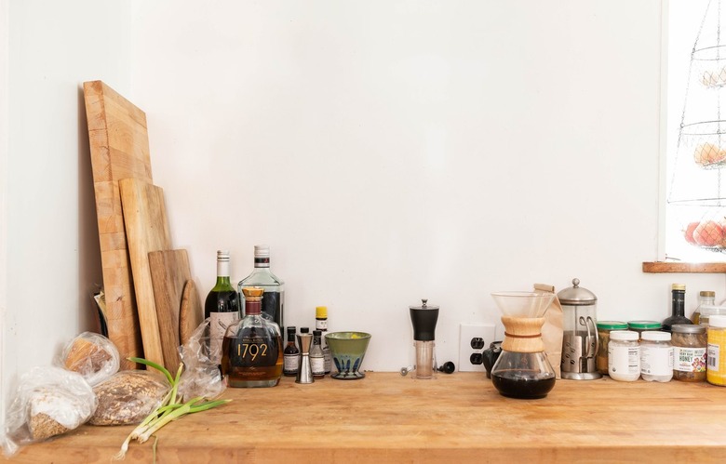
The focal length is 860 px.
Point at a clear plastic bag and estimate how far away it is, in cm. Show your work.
Location: (199, 366)
Endpoints: (199, 324), (202, 396)
Span in pixels = √((202 - 199)² + (396 - 324)²) = 72 px
Physical span ≈ 15.4 cm
Distance = focal length · physical span / span in pixels = 860 · 15.4 / 72 = 183.9 cm
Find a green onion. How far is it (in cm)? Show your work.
Location: (165, 409)
Endpoints: (114, 458), (182, 368)
Span in pixels = √((182 - 114)² + (458 - 368)²) = 113 px
Physical span ≈ 22.1 cm
Distance = focal length · physical span / span in pixels = 860 · 22.1 / 113 = 168.2 cm
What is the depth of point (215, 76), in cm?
213.8
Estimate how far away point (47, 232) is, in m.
1.695
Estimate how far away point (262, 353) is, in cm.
192.3
